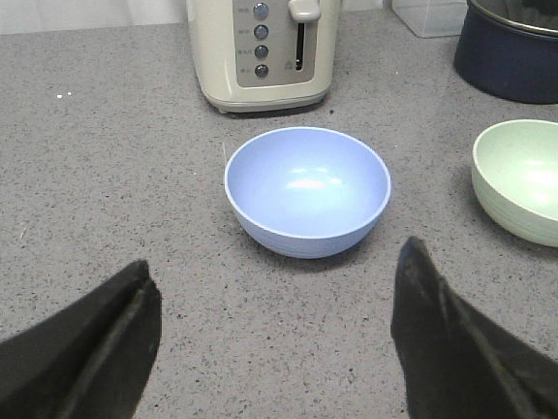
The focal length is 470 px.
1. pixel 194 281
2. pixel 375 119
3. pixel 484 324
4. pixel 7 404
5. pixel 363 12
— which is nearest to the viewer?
pixel 7 404

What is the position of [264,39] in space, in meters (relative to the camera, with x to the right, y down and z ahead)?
(-0.014, -0.166, 0.458)

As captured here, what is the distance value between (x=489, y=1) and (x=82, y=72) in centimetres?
49.6

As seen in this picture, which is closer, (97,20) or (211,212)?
(211,212)

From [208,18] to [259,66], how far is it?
0.216 feet

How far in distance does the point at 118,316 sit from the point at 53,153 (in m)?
0.445

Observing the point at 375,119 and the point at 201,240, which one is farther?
the point at 375,119

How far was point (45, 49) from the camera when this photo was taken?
2.093ft

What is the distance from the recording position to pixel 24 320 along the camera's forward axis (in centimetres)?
34.9

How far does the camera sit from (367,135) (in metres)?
0.510

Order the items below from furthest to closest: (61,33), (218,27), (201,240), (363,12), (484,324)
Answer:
(363,12), (61,33), (218,27), (201,240), (484,324)

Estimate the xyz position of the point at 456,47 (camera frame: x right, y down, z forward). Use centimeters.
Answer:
(24.8, -22.7, 65.6)

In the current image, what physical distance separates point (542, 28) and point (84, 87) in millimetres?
518

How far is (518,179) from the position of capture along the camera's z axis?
44.5cm

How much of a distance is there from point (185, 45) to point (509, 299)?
514mm

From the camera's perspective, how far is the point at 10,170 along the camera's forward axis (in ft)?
1.526

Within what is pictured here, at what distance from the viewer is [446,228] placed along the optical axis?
1.357 ft

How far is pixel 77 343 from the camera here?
0.253 feet

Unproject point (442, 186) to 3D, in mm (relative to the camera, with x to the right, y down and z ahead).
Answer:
(156, -22, 451)

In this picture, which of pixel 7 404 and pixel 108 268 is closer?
pixel 7 404

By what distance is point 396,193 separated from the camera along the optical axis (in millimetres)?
447

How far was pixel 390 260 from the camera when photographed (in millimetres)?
389

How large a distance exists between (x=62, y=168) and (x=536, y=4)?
1.776 feet
